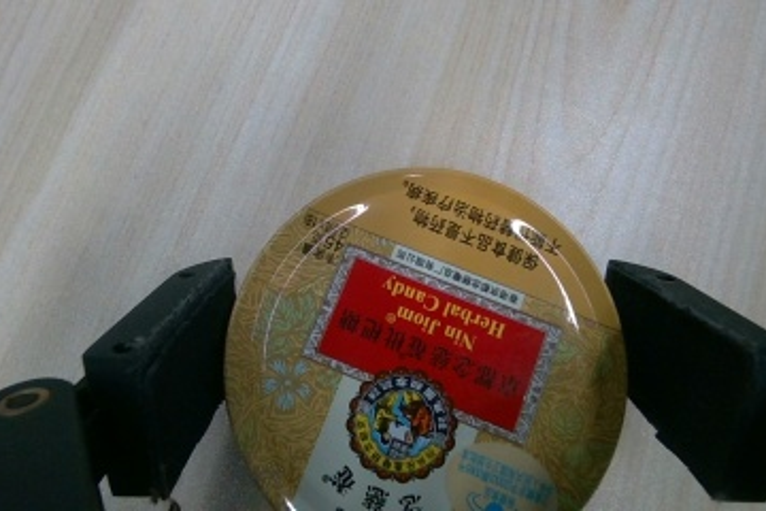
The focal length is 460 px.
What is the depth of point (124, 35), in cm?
11.6
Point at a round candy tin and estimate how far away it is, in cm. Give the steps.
Location: (428, 367)
Edges: (228, 339), (620, 339)
Apparent size = 620 − 228 = 392 px
Real size ≈ 6.7 cm
Distance = focal length × real size ÷ apparent size = 460 × 6.7 ÷ 392 = 7.9 cm
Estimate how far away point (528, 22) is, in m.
0.119
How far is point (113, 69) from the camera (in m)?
0.114
